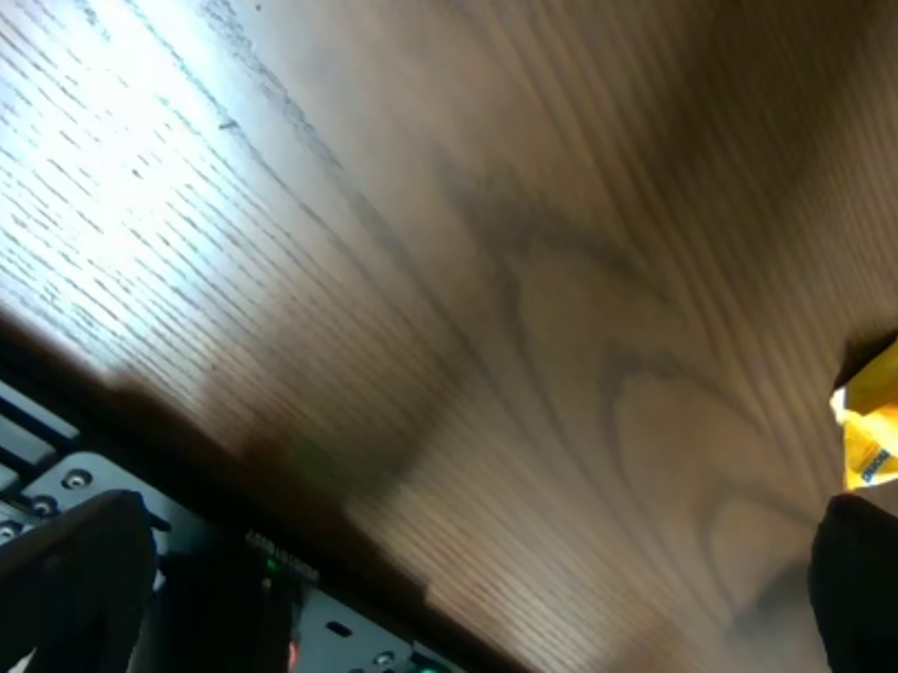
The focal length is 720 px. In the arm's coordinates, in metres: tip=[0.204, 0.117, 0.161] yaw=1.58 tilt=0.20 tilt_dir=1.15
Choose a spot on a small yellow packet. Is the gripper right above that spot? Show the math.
Small yellow packet: at (896, 399)
Spot straight below the gripper: (383, 113)
Offset right in the picture: about 0.214 m
Offset up in the picture: about -0.126 m
Picture right, in the arm's axes = (cos(yaw), sin(yaw)) = (cos(1.58), sin(1.58)) = (-0.009, 1.000)
Picture up, in the arm's axes = (-sin(yaw), cos(yaw)) = (-1.000, -0.009)
Move = offset right * picture right + offset up * picture up = 0.214 * (-0.009, 1.000) + (-0.126) * (-1.000, -0.009) = (0.124, 0.215) m
New position = tip + move = (0.204, 0.117) + (0.124, 0.215) = (0.328, 0.332) m
Length of the move = sqrt(0.124^2 + 0.215^2) = 0.248 m
Lined up (within 0.02 m)? 0.248 >= 0.02, so no
